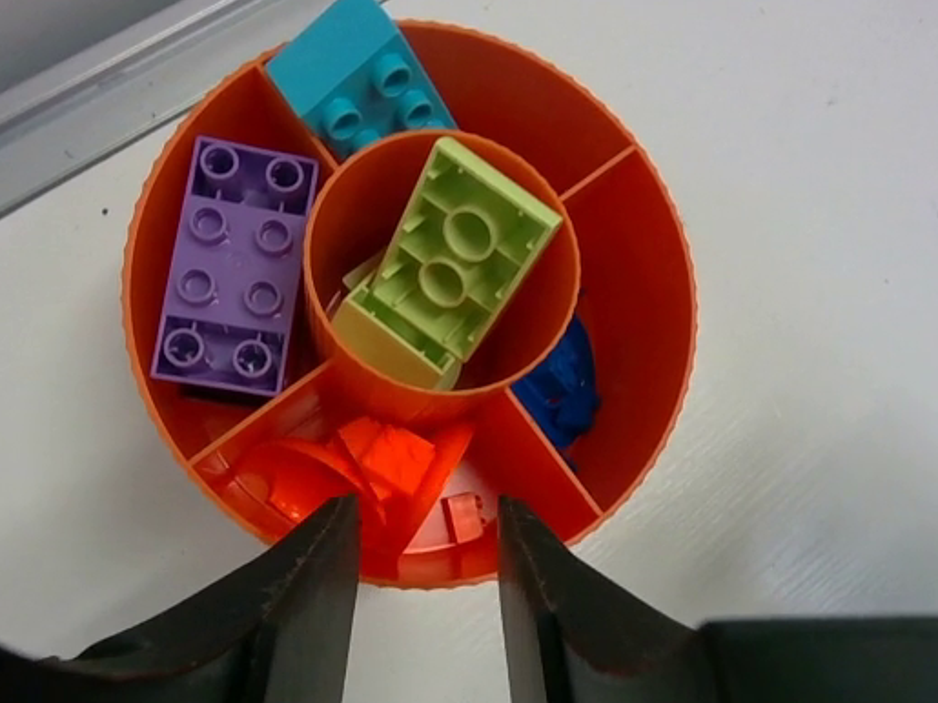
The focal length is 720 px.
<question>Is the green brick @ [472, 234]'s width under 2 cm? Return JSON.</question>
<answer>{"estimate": false}</answer>
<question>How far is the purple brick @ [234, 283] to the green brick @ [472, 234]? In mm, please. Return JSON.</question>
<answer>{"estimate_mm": 61}</answer>
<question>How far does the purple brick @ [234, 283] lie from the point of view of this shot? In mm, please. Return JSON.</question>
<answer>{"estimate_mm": 177}</answer>
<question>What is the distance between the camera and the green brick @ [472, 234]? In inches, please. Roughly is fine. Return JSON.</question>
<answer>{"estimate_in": 7}</answer>
